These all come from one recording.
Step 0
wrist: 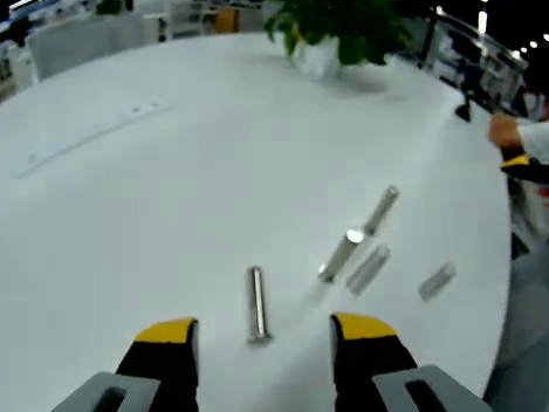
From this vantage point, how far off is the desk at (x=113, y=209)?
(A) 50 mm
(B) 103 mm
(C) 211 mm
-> C
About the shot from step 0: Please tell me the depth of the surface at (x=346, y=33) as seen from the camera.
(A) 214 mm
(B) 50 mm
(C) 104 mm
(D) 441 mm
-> D
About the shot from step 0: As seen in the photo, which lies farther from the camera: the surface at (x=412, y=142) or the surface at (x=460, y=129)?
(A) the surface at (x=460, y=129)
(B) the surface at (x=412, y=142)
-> A
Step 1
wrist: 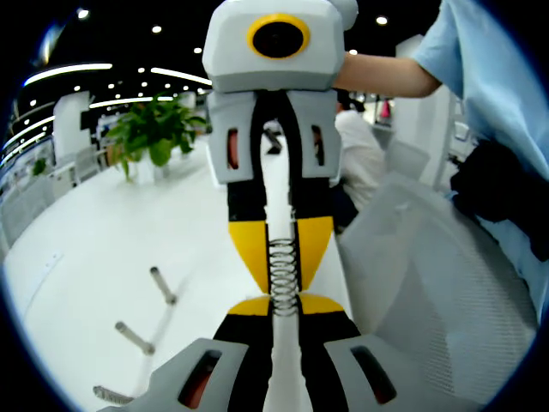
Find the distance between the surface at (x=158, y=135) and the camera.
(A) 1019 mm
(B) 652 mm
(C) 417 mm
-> C
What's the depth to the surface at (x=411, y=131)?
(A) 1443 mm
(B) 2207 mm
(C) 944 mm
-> A
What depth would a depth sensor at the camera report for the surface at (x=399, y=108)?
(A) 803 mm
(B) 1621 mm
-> B
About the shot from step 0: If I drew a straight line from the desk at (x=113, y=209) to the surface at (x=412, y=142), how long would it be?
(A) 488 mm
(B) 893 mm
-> A
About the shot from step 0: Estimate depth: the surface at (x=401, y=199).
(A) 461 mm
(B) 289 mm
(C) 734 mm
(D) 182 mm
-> B
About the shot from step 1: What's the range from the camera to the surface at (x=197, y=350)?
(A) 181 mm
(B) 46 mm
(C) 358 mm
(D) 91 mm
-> B
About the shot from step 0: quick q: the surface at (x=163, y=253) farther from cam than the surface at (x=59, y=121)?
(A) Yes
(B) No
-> B
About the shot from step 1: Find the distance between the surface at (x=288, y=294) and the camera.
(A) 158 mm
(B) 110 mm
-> B
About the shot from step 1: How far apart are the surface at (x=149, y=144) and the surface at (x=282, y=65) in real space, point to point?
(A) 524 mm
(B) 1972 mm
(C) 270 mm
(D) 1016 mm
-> A
